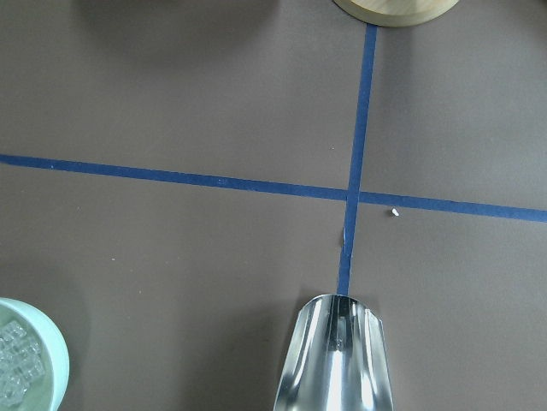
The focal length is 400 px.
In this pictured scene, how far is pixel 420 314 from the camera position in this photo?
34.9 cm

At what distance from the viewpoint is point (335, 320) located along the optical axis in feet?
1.11

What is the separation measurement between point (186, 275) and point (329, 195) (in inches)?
5.95

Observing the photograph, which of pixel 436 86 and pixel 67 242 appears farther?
pixel 67 242

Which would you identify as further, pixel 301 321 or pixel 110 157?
pixel 110 157

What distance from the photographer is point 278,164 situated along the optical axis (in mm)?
364

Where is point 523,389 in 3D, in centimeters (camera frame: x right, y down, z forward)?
(21.5, 15.9, 33.9)

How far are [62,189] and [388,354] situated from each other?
0.34 meters

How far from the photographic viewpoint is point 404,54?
0.36 meters

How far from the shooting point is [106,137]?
1.245ft

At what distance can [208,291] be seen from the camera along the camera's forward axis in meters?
0.36

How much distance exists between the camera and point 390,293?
13.83 inches

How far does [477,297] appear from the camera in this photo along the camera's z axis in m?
0.34

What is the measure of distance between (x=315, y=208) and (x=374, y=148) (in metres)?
0.08

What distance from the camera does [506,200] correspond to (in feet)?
1.14

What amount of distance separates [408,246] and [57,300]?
0.33 metres

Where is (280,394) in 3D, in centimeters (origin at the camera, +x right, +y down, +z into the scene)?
(0.5, 15.9, 33.1)

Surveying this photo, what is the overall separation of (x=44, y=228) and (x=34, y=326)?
0.10 m

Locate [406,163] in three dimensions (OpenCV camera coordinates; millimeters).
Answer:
(118, -36, 355)

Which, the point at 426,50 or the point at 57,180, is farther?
the point at 57,180

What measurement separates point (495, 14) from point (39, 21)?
43.4cm
